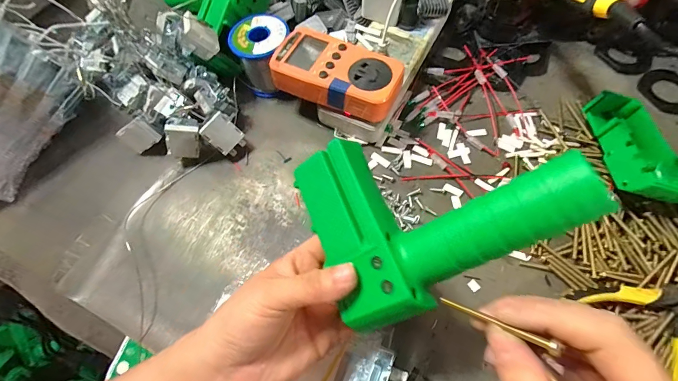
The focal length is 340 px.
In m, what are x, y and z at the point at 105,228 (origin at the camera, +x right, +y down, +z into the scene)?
(-0.232, 0.037, 0.332)

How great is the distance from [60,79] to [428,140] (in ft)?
1.310

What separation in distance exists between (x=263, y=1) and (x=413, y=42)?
0.184 meters

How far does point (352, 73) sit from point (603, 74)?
0.305 m

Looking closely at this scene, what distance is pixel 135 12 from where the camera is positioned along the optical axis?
1.773 ft

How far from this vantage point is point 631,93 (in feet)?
1.242

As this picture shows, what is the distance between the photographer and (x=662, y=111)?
1.222 feet

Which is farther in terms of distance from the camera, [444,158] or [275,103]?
[275,103]

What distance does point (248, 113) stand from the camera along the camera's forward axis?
396 mm

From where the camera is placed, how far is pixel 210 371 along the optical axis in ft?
0.647

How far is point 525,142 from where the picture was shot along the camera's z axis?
0.359 m

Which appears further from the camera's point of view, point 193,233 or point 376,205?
point 193,233

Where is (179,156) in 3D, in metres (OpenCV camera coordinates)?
(-0.170, -0.037, 0.359)

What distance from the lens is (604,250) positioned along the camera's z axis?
301mm

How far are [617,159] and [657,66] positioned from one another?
0.199m

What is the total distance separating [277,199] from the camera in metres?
0.346

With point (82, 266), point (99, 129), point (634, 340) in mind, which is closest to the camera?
point (634, 340)

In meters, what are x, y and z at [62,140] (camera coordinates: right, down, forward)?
(-0.321, -0.058, 0.388)

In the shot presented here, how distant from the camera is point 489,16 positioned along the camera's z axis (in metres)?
0.407

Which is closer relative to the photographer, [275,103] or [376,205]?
[376,205]

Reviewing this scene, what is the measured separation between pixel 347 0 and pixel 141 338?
0.430m

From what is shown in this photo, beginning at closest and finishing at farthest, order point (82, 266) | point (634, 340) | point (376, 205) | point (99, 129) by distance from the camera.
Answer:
point (634, 340), point (376, 205), point (82, 266), point (99, 129)

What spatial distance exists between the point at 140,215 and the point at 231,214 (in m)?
0.090
